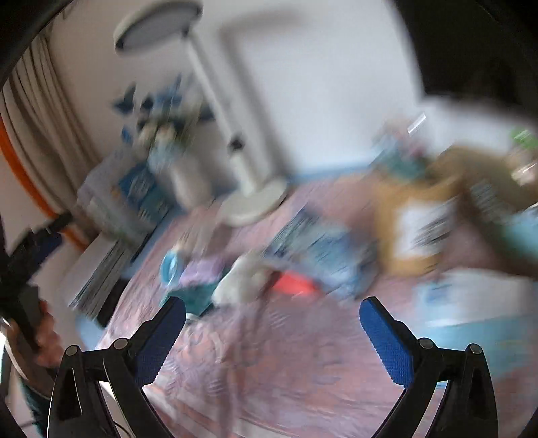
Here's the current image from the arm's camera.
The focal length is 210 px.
Against the white plush, is the brown box at (x=417, y=229) nearer to or farther from the camera? Reply closer or farther.
closer

right or left: where does the brown box at (x=417, y=229) have to go to get to the cloth at (x=286, y=363)?
left

Is the white plush too wide for a parallel gripper with a 0.1 m stroke? Answer yes or no.
no

